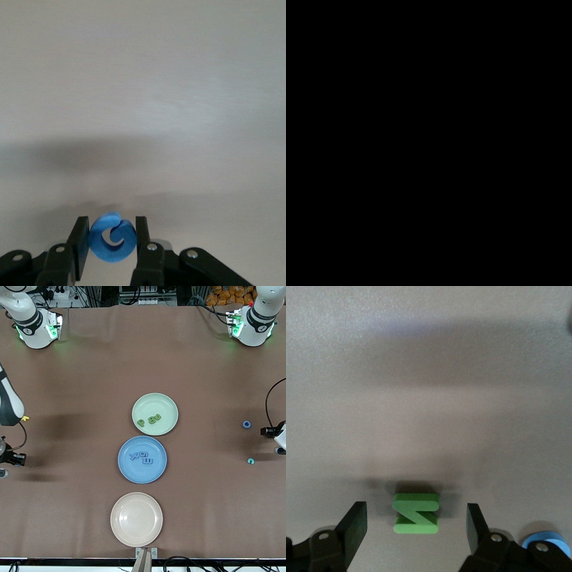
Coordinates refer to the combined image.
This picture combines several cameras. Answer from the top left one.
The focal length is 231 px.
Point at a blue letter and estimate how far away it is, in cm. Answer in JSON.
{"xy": [112, 239], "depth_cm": 14.9}
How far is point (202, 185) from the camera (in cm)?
20.1
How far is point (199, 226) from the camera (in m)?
0.203
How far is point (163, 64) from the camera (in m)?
0.196
